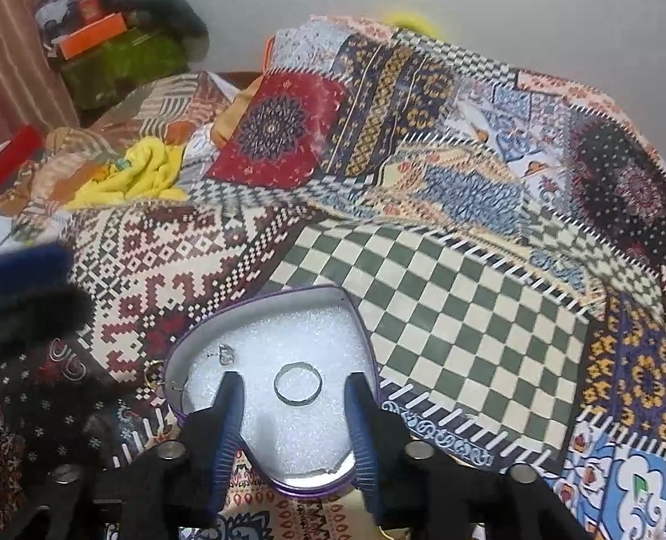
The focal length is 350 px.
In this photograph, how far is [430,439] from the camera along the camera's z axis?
0.161m

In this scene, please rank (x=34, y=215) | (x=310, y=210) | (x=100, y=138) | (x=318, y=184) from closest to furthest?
(x=310, y=210), (x=318, y=184), (x=34, y=215), (x=100, y=138)

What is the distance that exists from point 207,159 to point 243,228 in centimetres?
36.0

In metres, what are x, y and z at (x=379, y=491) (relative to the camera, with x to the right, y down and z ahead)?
(0.012, 0.049, 0.068)

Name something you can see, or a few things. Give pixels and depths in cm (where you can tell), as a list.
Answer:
- bedspread [443, 273]: 21.4 cm
- silver ring [298, 384]
- small earring [224, 354]: 16.2 cm
- heart-shaped purple box [324, 330]: 17.0 cm

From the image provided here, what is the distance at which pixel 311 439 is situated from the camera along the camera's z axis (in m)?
0.136

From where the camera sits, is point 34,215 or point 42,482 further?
point 34,215

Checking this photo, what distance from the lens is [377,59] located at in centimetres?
48.5

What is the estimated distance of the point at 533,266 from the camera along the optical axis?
21.6 centimetres

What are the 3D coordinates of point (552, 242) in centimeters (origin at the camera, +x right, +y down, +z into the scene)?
(18.7, -2.6, 25.7)

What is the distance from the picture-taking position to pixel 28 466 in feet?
0.407

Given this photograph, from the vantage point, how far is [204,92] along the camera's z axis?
0.826 meters

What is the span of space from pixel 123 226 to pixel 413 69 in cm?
47.8

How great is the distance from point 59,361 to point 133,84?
1200mm

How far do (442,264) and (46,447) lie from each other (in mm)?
269

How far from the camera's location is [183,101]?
83.2 centimetres

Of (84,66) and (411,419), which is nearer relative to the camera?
(411,419)

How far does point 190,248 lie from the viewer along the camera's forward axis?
233mm
